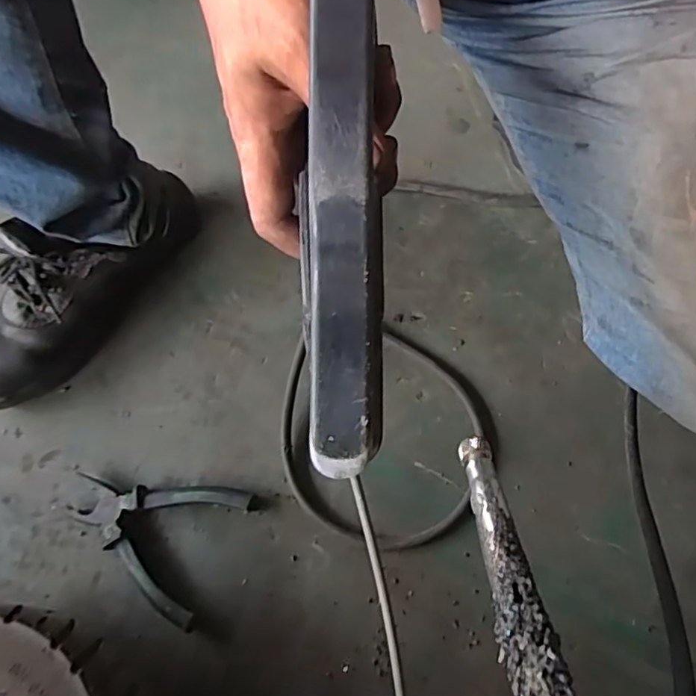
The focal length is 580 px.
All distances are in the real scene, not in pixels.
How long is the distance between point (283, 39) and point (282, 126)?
38 millimetres

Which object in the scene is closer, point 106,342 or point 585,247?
point 585,247

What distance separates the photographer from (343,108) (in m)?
0.23

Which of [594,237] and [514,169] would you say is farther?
[514,169]

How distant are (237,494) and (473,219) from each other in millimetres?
372

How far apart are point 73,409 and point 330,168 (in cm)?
49.8

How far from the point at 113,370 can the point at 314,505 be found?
0.25 metres

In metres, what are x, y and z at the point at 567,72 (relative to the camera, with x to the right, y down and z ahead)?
(0.145, -0.181, 0.350)

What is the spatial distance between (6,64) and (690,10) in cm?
43.7

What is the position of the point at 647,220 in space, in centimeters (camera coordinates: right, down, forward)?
(18.9, -8.1, 33.3)

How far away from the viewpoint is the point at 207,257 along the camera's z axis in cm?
65.6

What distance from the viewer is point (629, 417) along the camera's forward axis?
16.52 inches

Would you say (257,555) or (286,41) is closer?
(286,41)

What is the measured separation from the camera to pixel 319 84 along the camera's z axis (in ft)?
0.74

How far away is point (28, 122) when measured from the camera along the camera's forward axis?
1.541ft

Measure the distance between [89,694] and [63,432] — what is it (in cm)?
27.8

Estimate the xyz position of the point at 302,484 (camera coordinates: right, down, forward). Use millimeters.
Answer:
(-36, 124, 555)

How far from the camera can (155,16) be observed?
2.726ft

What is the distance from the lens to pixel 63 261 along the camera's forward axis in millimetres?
558

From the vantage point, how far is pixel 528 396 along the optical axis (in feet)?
1.81

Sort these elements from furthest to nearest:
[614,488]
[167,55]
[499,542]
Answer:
[167,55] → [614,488] → [499,542]

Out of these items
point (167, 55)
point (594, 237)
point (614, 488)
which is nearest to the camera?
point (594, 237)

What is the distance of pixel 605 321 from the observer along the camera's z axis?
0.38 m
